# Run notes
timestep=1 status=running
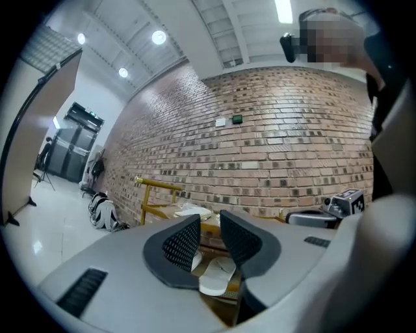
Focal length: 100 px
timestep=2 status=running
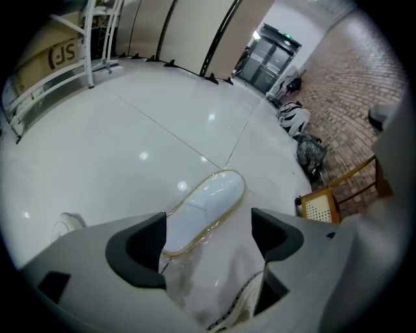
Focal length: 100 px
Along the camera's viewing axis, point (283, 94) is 207.7 centimetres out.
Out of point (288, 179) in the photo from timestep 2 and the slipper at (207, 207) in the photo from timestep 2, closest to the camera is the slipper at (207, 207) in the photo from timestep 2.
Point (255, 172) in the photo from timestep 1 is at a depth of 61.5 centimetres.
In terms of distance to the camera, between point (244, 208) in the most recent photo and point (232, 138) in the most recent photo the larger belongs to point (232, 138) in the most recent photo.
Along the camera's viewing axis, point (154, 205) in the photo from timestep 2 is 18.9 centimetres out.
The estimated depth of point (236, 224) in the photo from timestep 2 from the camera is 23.3 centimetres.
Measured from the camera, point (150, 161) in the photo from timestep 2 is 23.6 centimetres away.
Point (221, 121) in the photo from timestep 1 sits 86.7 centimetres from the camera.
